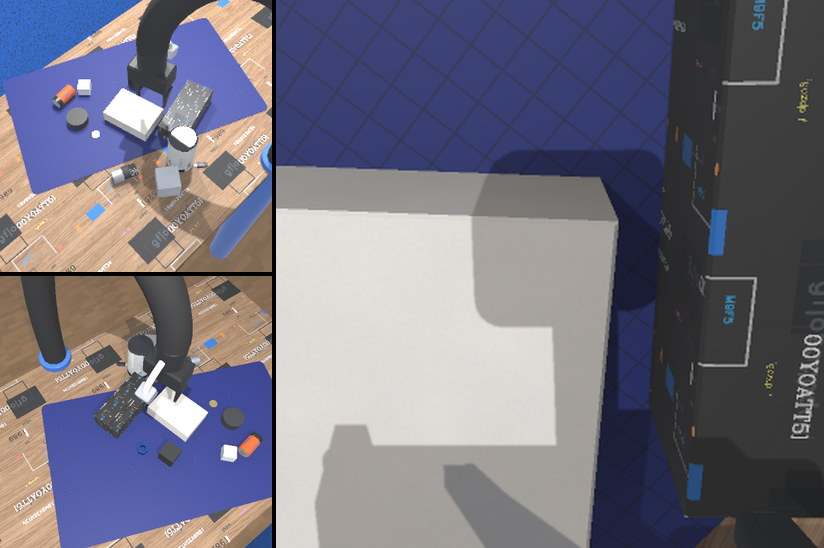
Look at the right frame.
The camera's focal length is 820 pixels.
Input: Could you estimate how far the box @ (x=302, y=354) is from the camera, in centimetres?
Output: 16.3 cm
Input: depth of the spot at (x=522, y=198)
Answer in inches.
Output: 6.6 in
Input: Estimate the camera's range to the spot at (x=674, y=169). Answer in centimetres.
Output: 17.8 cm
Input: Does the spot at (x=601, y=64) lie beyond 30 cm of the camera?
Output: No
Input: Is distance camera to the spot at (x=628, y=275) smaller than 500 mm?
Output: Yes
